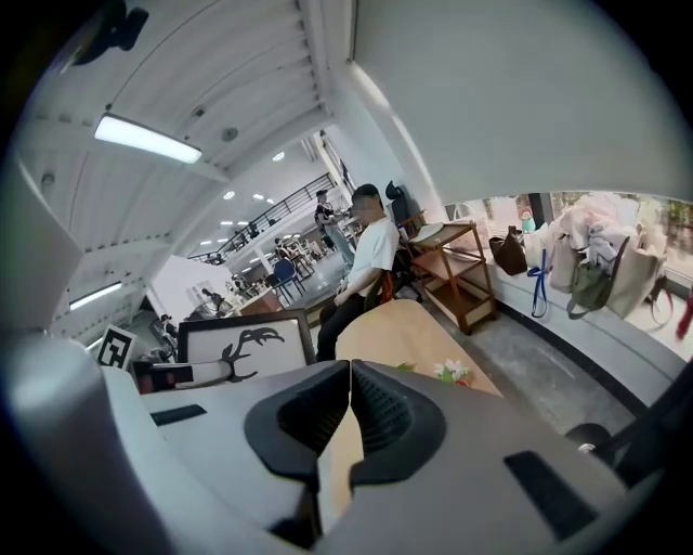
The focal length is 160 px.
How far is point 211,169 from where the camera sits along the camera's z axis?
177.2 cm

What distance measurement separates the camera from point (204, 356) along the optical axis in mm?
166

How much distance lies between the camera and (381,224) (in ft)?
3.737

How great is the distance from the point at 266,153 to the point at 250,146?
31.9 cm

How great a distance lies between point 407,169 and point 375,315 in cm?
139.5

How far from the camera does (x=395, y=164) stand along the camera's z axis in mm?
1403

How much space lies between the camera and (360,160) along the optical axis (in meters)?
2.307

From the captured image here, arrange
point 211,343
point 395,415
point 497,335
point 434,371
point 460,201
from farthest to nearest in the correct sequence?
point 460,201 > point 497,335 > point 434,371 > point 211,343 > point 395,415

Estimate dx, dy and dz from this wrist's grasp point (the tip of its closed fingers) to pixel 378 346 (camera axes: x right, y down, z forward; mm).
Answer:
(138, 250, 630)

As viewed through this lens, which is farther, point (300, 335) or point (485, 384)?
point (485, 384)

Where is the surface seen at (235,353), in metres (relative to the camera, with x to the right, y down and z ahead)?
(-0.160, 0.101, 0.192)

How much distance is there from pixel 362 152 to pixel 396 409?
8.956 feet

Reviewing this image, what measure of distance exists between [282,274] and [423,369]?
10.711 ft

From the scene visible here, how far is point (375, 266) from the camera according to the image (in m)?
1.131

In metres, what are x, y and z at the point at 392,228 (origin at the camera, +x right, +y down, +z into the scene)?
(0.300, -0.381, 1.126)

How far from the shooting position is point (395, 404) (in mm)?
64

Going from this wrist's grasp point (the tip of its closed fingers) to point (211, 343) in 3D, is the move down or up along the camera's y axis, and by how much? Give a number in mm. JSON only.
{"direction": "down", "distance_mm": 31}

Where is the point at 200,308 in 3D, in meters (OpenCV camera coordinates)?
(-3.840, 0.689, 3.345)

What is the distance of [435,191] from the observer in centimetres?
141.3

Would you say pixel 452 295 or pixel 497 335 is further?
pixel 452 295

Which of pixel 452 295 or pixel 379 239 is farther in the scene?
pixel 452 295

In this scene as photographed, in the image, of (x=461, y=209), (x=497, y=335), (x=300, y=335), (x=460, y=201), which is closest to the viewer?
(x=300, y=335)

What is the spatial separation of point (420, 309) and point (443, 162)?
1.248 metres

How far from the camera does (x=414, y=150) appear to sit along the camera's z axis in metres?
1.295

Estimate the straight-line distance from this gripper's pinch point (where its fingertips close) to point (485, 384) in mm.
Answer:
512

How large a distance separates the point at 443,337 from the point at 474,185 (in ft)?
3.684

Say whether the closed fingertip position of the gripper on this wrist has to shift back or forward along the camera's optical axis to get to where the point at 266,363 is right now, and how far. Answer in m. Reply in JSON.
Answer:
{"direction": "forward", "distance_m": 0.101}
